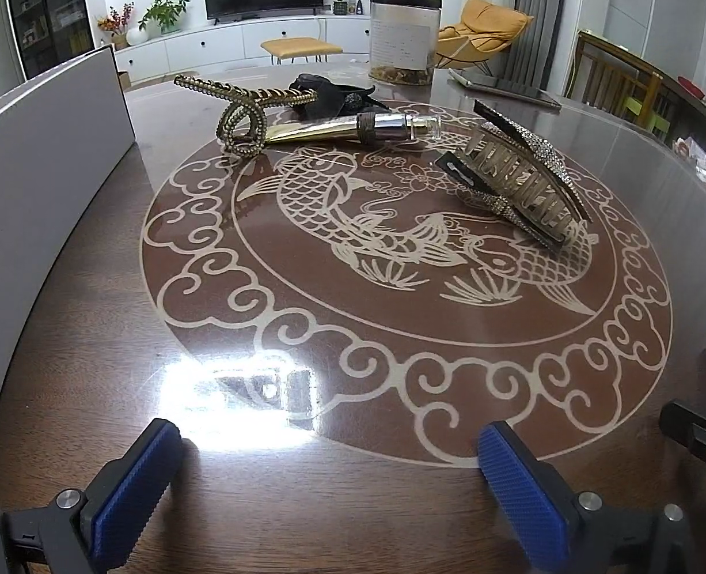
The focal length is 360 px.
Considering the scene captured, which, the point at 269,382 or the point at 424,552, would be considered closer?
the point at 424,552

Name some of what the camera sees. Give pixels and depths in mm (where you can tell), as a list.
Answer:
- dark lid [405,2]
- black hair clip [330,93]: 277 mm
- silver cap [392,123]: 243 mm
- gold twisted hair clip [244,113]: 233 mm

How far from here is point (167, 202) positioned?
206 millimetres

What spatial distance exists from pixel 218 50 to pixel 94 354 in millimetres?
2968

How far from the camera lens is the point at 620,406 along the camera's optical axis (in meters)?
0.127

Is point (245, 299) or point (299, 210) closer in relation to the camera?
point (245, 299)

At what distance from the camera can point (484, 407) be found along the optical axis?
0.127m

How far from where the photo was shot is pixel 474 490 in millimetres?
105

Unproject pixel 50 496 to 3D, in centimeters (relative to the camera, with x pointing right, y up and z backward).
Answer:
(-12.1, -8.1, -8.3)

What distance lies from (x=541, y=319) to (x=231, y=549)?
0.165m

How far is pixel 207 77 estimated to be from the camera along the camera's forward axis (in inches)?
16.90

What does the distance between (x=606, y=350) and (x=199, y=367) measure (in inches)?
7.66

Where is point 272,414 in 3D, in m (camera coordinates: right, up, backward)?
(-0.029, -0.046, -0.120)

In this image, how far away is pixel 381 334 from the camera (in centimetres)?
14.7

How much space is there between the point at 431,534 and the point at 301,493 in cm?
4.7

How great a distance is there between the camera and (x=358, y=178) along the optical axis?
227 mm

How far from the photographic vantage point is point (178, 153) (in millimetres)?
254

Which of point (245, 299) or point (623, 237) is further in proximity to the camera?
point (623, 237)
